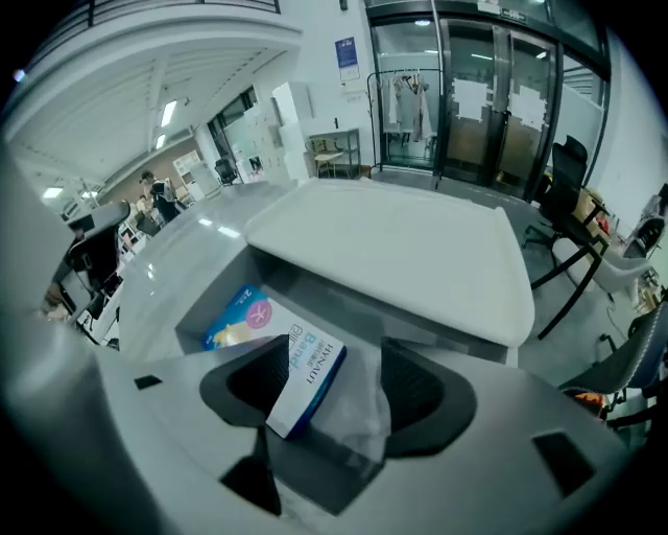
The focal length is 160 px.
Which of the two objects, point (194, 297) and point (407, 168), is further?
point (407, 168)

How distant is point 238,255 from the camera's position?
230 mm

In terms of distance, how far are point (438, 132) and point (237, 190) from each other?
103.68 inches

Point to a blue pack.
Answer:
(237, 318)

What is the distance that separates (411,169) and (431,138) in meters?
0.592

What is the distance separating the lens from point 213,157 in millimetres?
3879

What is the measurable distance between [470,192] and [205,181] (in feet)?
8.961

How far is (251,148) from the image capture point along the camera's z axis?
10.659 feet

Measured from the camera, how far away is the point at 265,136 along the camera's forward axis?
90.76 inches

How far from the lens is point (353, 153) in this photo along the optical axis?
2.152 metres

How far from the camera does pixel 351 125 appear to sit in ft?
6.431

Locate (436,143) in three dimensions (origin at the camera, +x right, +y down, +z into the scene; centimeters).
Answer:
(148.0, -176.2, 175.5)

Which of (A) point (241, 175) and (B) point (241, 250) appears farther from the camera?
(A) point (241, 175)

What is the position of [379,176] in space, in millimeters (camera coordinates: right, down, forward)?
(693, -1395, 2283)

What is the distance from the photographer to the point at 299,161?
2387 mm

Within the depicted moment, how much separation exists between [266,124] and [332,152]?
131.4 centimetres

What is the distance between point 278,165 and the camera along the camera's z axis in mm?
2687

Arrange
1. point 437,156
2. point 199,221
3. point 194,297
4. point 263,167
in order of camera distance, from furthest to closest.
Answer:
point 263,167
point 437,156
point 199,221
point 194,297
